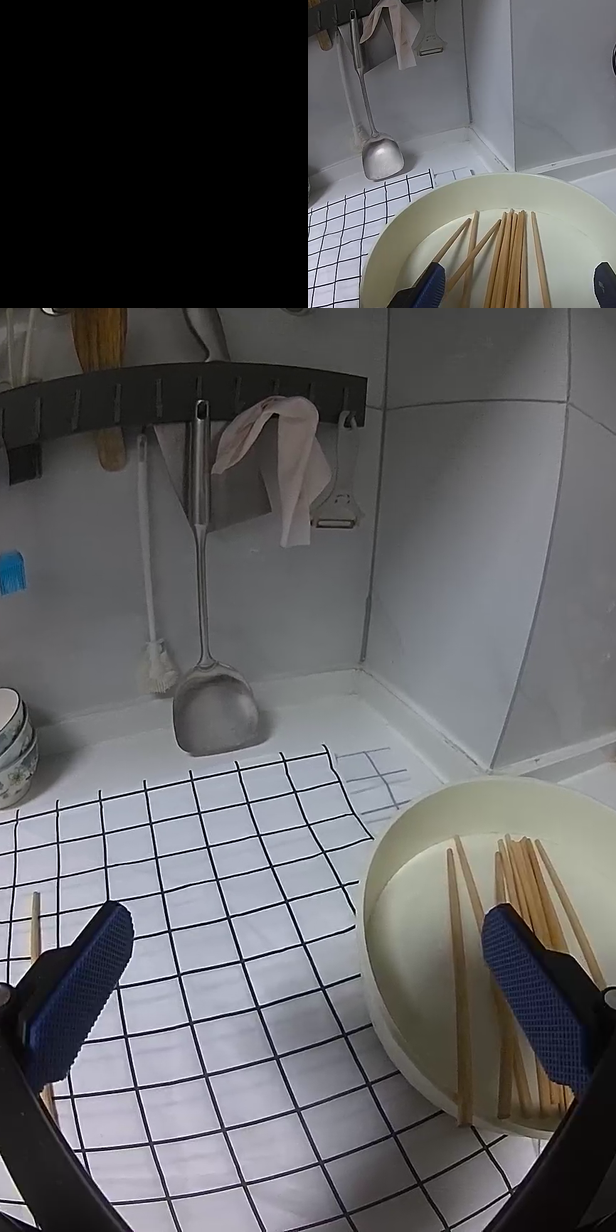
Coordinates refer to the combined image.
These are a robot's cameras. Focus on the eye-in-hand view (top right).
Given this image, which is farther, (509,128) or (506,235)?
(509,128)

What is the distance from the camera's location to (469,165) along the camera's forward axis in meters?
0.522

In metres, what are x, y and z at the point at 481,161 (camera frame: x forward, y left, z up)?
(0.533, -0.042, -0.017)

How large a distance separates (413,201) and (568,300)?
0.720 ft

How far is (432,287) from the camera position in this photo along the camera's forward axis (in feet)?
0.302

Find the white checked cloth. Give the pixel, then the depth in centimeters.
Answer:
[338,224], 42.2 centimeters

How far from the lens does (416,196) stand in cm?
44.6

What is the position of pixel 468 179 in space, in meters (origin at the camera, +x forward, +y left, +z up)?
(0.334, -0.010, -0.035)

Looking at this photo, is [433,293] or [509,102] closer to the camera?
[433,293]

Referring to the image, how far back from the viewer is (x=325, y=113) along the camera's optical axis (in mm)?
526

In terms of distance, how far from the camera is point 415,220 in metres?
0.309

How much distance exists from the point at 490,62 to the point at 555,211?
0.268 metres

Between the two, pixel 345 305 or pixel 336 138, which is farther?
pixel 336 138

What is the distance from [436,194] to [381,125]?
0.326 metres

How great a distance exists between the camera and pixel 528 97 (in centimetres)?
35.0

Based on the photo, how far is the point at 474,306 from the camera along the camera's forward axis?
221 mm

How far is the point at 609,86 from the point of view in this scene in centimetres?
36.4

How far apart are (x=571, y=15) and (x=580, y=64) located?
8.2cm
